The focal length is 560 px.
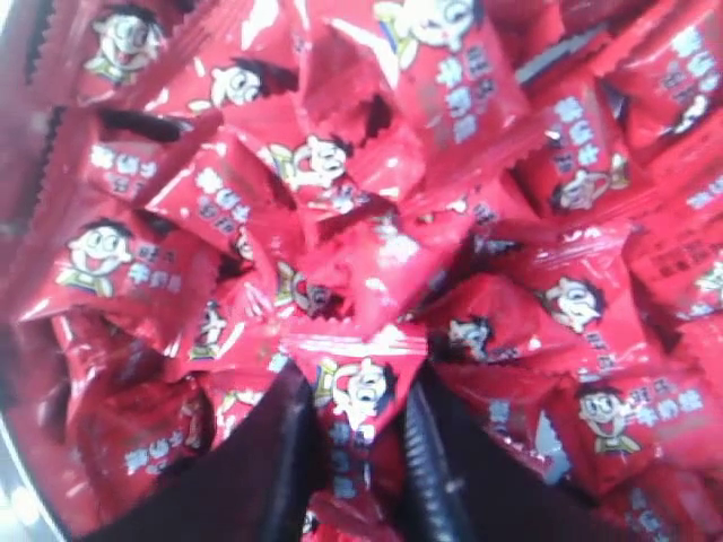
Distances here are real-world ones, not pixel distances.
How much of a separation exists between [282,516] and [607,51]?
97mm

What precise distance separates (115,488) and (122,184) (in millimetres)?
70

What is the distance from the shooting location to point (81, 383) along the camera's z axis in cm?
13.0

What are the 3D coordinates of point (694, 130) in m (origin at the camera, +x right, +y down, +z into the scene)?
(0.068, -0.024, 0.115)

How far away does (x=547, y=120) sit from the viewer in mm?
110

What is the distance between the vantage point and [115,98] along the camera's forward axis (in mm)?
116

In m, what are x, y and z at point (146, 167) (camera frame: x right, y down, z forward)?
(-0.047, -0.018, 0.124)

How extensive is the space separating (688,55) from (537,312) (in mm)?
56

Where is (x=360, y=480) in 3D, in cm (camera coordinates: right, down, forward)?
(0.0, 3.8, 9.1)

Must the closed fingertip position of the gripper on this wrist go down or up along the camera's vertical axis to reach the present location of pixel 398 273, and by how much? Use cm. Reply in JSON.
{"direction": "up", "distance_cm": 2.7}

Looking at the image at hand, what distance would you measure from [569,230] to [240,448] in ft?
0.277

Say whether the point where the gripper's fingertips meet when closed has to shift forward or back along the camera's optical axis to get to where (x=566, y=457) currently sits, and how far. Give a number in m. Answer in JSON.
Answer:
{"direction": "forward", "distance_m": 0.018}

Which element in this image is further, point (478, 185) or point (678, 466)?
point (678, 466)

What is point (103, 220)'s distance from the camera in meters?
0.121

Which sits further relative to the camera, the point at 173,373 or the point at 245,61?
the point at 173,373

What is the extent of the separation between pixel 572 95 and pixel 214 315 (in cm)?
9.3

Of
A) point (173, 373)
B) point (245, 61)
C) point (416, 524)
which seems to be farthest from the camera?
point (173, 373)

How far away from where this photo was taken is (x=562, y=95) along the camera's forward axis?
0.361ft

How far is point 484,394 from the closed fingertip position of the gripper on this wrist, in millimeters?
28

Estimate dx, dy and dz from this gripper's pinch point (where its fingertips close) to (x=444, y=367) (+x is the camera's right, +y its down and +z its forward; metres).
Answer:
(0.019, -0.005, 0.003)

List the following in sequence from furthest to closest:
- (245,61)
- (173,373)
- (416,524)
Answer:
(173,373) > (245,61) > (416,524)

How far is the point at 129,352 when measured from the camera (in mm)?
134

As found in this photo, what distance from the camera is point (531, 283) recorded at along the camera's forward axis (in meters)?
0.125

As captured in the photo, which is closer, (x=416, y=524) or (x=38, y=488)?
(x=416, y=524)

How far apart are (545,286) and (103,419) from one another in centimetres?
10.4

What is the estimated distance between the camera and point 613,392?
0.415ft

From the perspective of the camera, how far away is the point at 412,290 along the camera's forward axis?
0.310 ft
